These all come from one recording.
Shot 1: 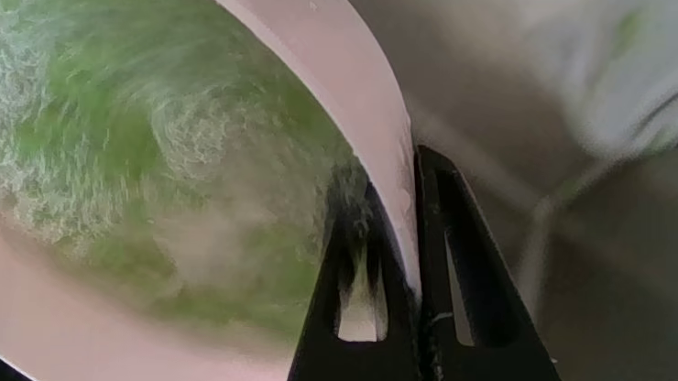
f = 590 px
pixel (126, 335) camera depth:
19 cm
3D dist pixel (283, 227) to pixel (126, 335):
7 cm
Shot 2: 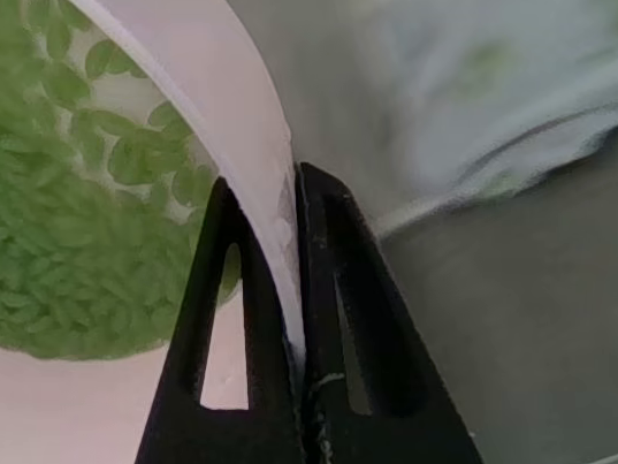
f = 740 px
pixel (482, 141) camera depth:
40 cm
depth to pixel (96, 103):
16 cm
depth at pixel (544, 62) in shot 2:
39 cm
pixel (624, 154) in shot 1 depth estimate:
41 cm
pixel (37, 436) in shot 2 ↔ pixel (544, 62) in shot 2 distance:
31 cm
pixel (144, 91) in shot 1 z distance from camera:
16 cm
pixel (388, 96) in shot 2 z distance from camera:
41 cm
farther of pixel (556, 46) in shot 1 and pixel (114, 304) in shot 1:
pixel (556, 46) in shot 1
